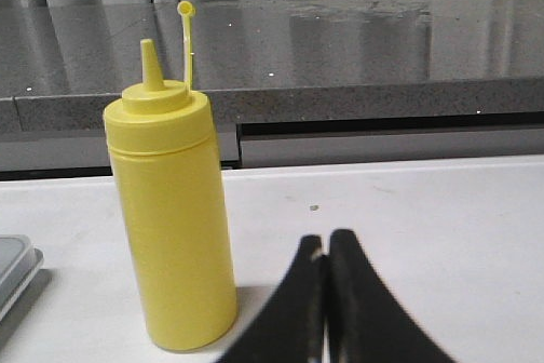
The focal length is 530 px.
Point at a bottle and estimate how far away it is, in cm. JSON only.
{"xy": [171, 210], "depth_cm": 31.2}
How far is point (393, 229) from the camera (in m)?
0.481
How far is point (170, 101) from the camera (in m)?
0.304
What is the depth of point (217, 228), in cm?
34.0
